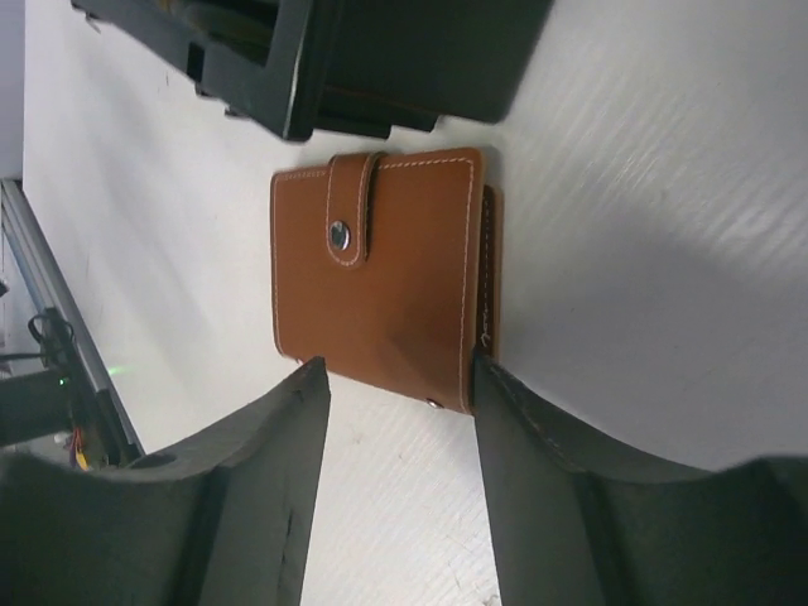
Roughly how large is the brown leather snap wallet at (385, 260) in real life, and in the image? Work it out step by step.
True span ≈ 7.8 cm
Opposite edges: (385, 154), (385, 389)
Apparent span = 389 - 154 = 235 px
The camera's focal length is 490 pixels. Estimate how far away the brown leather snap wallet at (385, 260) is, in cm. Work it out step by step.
Distance from the camera = focal length × true span / apparent span = 490 × 7.8 / 235 = 16.3 cm
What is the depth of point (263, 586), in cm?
8.0
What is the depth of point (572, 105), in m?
0.127
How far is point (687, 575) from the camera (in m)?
0.043
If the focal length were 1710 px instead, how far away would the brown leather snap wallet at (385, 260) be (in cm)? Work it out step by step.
Distance from the camera = focal length × true span / apparent span = 1710 × 7.8 / 235 = 56.8 cm
